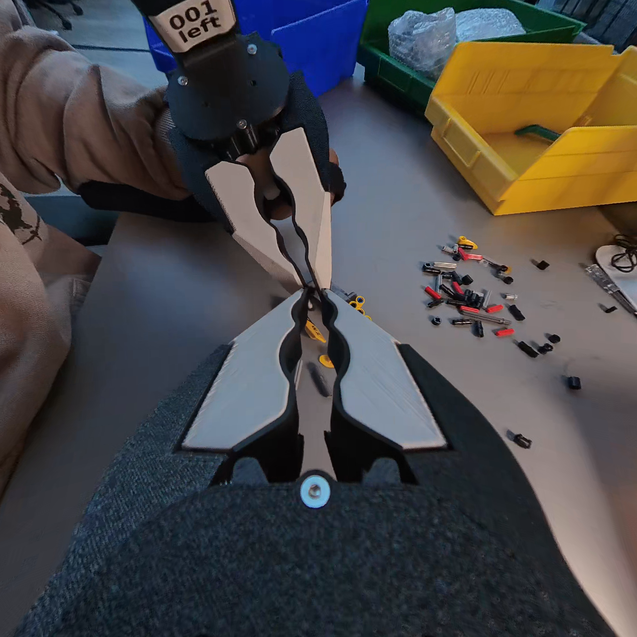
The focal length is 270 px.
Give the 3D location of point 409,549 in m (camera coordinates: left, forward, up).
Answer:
(-0.015, 0.044, -0.038)

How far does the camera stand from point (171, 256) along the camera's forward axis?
25.8 centimetres

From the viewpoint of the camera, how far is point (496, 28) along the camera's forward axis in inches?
16.72

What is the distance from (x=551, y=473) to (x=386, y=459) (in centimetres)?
20.6

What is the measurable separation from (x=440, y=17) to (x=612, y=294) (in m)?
0.41

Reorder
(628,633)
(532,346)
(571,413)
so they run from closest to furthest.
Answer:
(628,633)
(571,413)
(532,346)

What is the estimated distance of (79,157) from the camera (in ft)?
0.82

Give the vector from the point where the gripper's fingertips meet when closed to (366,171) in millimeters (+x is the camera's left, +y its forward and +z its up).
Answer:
(-64, 204, 182)

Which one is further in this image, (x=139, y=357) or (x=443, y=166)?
(x=443, y=166)

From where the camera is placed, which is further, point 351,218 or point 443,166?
point 443,166

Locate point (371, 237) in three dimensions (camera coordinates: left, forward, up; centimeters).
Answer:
(-5.8, 29.3, 8.9)

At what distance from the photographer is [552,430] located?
20.0 cm

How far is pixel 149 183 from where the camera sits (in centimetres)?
26.9

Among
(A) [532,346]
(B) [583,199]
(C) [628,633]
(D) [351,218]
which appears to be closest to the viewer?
(C) [628,633]

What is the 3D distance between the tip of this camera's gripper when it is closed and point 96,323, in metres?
0.19

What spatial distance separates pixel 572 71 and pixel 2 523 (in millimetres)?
752

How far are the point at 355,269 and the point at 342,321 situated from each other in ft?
0.56

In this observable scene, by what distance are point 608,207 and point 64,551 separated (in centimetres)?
62.5

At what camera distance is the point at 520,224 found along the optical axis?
1.056 feet

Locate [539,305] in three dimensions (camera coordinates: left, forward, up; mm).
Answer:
(-216, 261, 13)

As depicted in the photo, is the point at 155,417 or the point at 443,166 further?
the point at 443,166

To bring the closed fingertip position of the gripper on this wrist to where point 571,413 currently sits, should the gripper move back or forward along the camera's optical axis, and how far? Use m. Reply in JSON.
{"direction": "forward", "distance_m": 0.055}

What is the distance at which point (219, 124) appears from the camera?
6.05 inches

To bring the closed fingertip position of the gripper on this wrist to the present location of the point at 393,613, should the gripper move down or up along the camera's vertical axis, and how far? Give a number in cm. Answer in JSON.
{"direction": "down", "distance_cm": 5.7}

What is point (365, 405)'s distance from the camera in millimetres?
73

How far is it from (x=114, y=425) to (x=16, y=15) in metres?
0.35

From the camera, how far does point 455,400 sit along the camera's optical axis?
0.245ft
